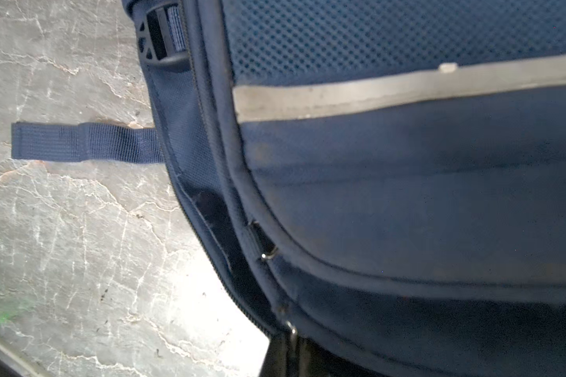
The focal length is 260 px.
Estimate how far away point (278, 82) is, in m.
0.076
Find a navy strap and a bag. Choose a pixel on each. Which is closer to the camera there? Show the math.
Navy strap: pixel (88, 141), depth ≈ 18.7 cm
Bag: pixel (416, 137), depth ≈ 7.7 cm
Compare the depths: 7.7 < 18.7
Closer to the camera: bag
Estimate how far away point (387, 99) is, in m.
0.076
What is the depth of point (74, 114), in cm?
19.0
